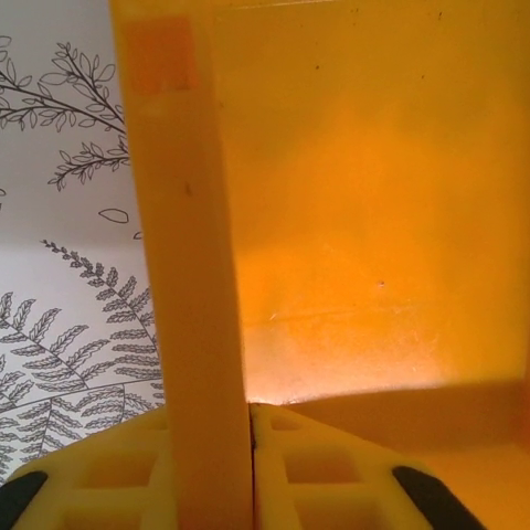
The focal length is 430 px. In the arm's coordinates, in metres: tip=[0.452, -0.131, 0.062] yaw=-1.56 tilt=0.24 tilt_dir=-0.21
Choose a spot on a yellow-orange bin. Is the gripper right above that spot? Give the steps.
Yellow-orange bin: pixel (346, 160)
Going straight down, the gripper lands at: (211, 344)
Error right in the image ≈ 0.040 m
Error up in the image ≈ 0.057 m
Image right, in the arm's axes = (cos(yaw), sin(yaw)) = (cos(-1.56), sin(-1.56)) = (0.011, -1.000)
Image up, in the arm's axes = (-sin(yaw), cos(yaw)) = (1.000, 0.011)
Move = error right × image right + error up × image up = 0.040 × (0.011, -1.000) + 0.057 × (1.000, 0.011) = (0.057, -0.039) m
Goal = tip + move = (0.452, -0.131) + (0.057, -0.039) = (0.509, -0.170) m
Length of the move = √(0.057² + (-0.039)²) = 0.069 m
Lined up (within 0.02 m)? 0.069 ≥ 0.02, so no
